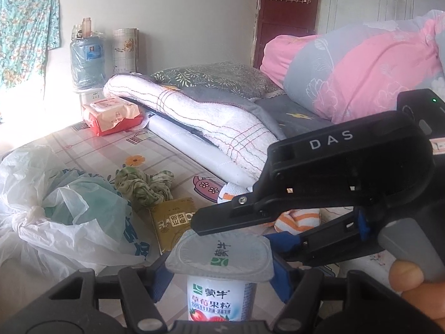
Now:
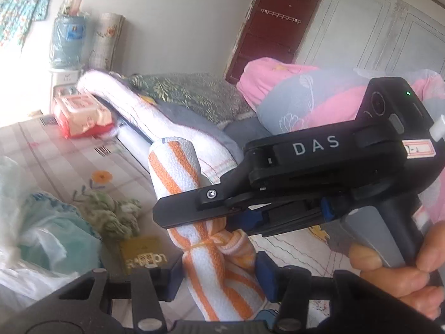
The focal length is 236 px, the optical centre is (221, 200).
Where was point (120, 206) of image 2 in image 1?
[152, 178]
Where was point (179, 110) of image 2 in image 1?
[202, 90]
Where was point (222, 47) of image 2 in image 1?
[241, 41]
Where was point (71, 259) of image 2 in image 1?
[95, 214]
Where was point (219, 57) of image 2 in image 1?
[241, 51]
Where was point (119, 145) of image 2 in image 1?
[150, 134]
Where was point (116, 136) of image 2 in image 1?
[146, 126]
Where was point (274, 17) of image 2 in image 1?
[283, 2]
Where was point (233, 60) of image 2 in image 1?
[255, 53]
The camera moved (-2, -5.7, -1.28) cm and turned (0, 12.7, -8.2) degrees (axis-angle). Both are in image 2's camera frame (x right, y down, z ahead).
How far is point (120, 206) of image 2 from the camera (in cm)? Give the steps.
Same point in image 1: (152, 178)
Lens distortion: too large to triangulate
Estimated depth: about 29.8 cm
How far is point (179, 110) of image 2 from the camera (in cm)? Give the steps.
Same point in image 1: (202, 90)
Lens distortion: too large to triangulate
Estimated depth: about 45.0 cm
